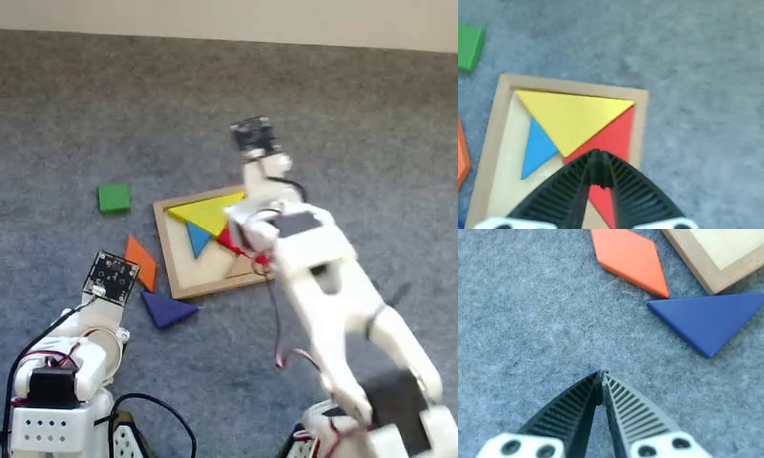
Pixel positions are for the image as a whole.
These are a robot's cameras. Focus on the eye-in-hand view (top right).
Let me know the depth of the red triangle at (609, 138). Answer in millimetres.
174 millimetres.
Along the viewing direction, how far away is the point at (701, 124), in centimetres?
18.5 centimetres.
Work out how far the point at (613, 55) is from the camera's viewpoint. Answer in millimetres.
195 millimetres.
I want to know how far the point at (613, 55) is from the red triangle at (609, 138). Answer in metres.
0.074 metres.
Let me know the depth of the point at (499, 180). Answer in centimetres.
17.6 centimetres.
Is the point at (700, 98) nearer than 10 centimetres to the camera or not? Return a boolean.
False
